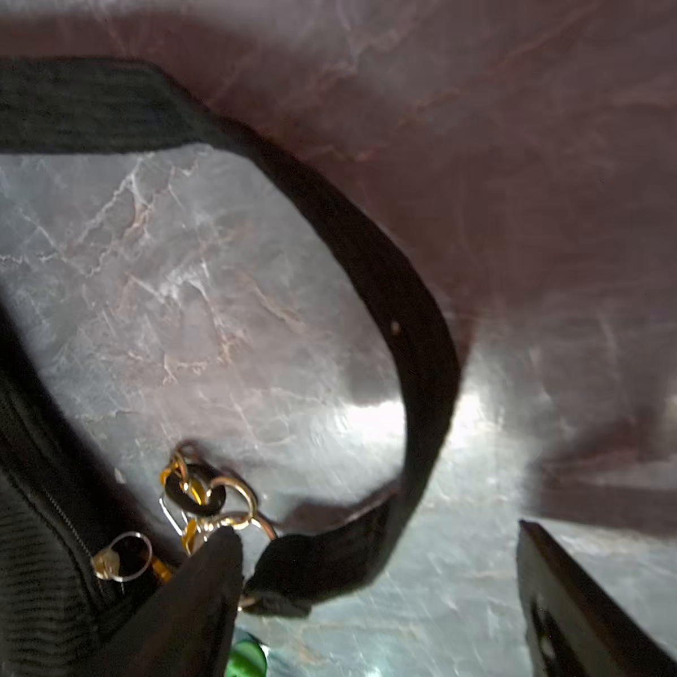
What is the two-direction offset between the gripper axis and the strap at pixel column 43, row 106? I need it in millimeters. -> left: 93 and up: 93
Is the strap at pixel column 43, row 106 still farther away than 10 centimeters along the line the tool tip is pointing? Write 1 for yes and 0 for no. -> 0
